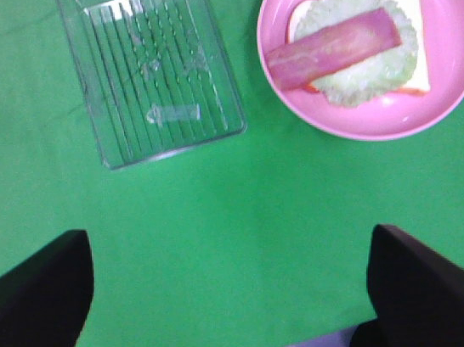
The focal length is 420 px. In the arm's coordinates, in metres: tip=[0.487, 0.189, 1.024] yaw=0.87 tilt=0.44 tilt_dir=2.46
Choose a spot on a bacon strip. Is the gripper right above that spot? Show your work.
Bacon strip: at (342, 44)
Spot straight below the gripper: (225, 202)
Error right in the picture ~ 0.109 m
Error up in the picture ~ 0.153 m
Picture right, in the arm's axes = (cos(yaw), sin(yaw)) = (cos(0.87), sin(0.87)) = (0.645, 0.764)
Picture up, in the arm's axes = (-sin(yaw), cos(yaw)) = (-0.764, 0.645)
Move = error right * picture right + error up * picture up = 0.109 * (0.645, 0.764) + 0.153 * (-0.764, 0.645) = (-0.047, 0.182) m
Target = tip + move = (0.487, 0.189) + (-0.047, 0.182) = (0.440, 0.371) m
Length of the move = sqrt((-0.047)**2 + 0.182**2) = 0.188 m
Lined up (within 0.02 m)? 0.188 >= 0.02, so no
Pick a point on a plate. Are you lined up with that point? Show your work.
Plate: at (393, 114)
Spot straight below the gripper: (225, 202)
Error right in the picture ~ 0.166 m
Error up in the picture ~ 0.089 m
Picture right, in the arm's axes = (cos(yaw), sin(yaw)) = (cos(0.87), sin(0.87)) = (0.645, 0.764)
Picture up, in the arm's axes = (-sin(yaw), cos(yaw)) = (-0.764, 0.645)
Move = error right * picture right + error up * picture up = 0.166 * (0.645, 0.764) + 0.089 * (-0.764, 0.645) = (0.039, 0.184) m
Target = tip + move = (0.487, 0.189) + (0.039, 0.184) = (0.526, 0.373) m
Length of the move = sqrt(0.039**2 + 0.184**2) = 0.188 m
Lined up (within 0.02 m)? 0.188 >= 0.02, so no
